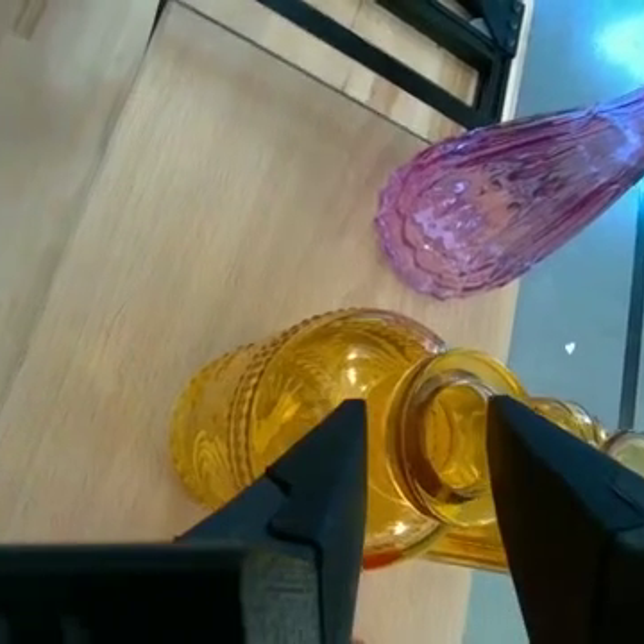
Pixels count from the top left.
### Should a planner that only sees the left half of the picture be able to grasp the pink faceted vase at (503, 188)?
no

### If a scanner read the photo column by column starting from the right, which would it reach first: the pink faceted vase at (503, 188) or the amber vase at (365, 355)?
the pink faceted vase

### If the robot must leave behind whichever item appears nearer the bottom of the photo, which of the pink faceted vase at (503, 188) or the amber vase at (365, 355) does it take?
the pink faceted vase

